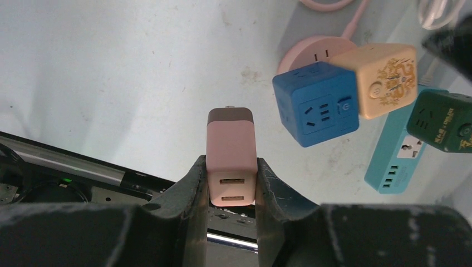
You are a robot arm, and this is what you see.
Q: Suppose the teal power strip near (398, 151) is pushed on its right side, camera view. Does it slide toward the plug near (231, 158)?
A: yes
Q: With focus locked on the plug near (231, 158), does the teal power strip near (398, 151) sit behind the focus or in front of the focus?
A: behind the focus
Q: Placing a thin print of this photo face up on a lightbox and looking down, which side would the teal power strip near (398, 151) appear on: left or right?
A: right
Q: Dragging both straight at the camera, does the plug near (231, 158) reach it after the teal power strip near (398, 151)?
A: no
